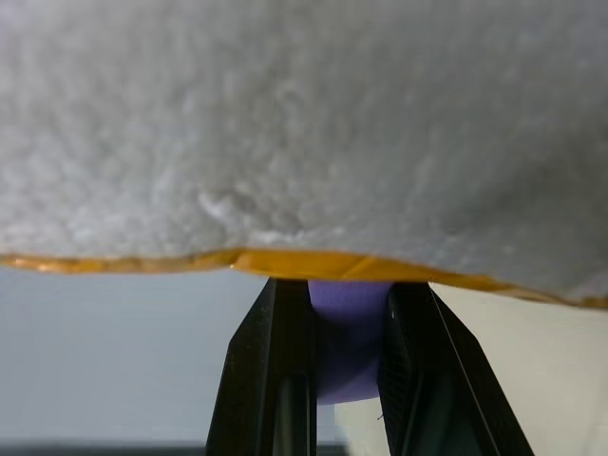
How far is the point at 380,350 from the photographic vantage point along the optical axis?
0.075 metres

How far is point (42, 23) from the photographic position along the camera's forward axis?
0.133ft

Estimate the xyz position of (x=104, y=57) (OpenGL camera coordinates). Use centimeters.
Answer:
(-2.3, 2.0, -4.4)

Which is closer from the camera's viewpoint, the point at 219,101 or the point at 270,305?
the point at 219,101

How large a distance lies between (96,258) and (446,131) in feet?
0.187

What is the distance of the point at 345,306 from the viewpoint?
72 mm

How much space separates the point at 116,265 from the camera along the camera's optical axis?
63mm

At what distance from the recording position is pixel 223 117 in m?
0.047

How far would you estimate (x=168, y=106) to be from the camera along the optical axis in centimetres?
4.6

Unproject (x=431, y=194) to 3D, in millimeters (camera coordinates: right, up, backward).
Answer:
(18, 5, -53)

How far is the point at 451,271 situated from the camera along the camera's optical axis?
0.202ft

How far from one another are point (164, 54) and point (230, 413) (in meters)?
0.051

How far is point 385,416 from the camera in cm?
7.7

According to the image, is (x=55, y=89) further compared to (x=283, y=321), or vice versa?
(x=283, y=321)

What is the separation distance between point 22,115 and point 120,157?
12 millimetres

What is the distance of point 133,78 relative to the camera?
4.5 cm

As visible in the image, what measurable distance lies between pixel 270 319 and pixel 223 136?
0.033 metres

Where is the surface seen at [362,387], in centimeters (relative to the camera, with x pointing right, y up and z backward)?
(1.2, -3.4, -7.9)

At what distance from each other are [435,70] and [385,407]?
6.4cm
